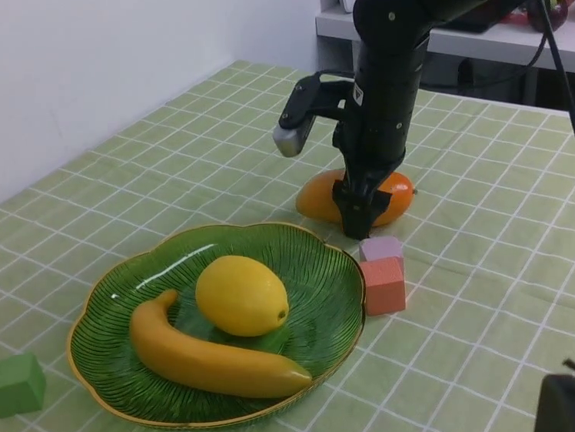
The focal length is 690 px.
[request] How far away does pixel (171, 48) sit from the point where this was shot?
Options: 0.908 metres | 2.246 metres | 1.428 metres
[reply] 0.908 metres
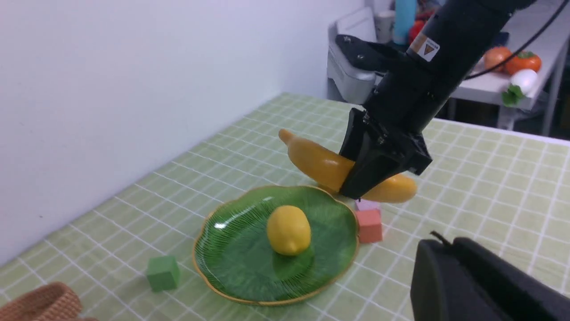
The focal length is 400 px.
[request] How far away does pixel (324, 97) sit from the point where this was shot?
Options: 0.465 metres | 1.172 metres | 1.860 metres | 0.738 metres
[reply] 1.172 metres
